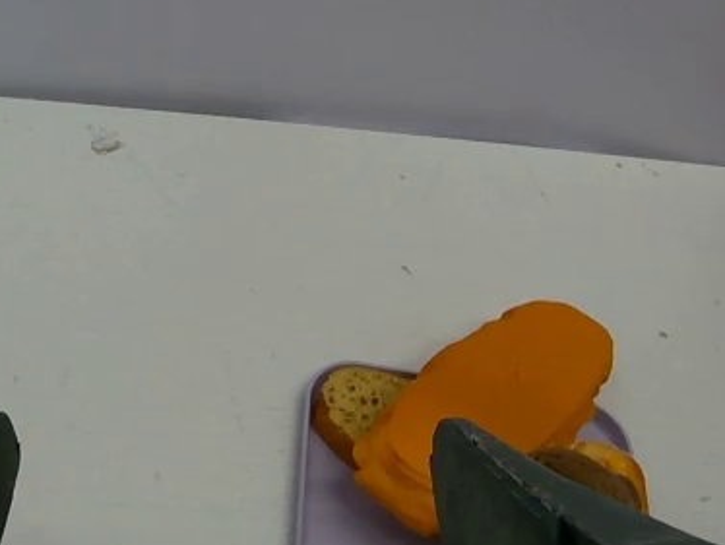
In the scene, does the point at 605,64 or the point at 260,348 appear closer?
the point at 260,348

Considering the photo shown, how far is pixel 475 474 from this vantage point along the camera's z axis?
0.12 meters

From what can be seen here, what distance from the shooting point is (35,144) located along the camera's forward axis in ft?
1.98

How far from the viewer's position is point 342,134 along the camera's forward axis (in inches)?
27.64

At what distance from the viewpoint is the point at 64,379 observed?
46.5 centimetres

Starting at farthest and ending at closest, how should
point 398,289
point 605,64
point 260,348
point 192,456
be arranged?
point 605,64 > point 398,289 > point 260,348 > point 192,456

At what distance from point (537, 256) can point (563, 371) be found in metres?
0.17

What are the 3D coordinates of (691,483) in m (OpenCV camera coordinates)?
(0.220, 0.144, 0.537)

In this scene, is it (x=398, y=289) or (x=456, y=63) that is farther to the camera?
(x=456, y=63)

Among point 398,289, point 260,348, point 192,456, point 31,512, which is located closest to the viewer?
point 31,512

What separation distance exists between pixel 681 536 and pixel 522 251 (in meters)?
0.57

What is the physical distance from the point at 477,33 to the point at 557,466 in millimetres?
395

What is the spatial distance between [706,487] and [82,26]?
0.58m

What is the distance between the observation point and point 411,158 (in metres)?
0.70

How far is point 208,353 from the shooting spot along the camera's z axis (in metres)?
0.51

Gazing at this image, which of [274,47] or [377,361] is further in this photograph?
[274,47]

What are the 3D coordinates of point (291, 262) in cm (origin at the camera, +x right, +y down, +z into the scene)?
(-5.5, -0.7, 58.3)

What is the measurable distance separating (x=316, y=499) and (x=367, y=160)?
0.33m

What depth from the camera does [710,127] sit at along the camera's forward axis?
77.6 cm

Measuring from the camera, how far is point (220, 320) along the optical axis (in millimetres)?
529

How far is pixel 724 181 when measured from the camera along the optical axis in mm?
790

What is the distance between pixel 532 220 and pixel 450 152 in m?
0.10

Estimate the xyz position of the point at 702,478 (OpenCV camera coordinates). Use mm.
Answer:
(230, 141, 543)
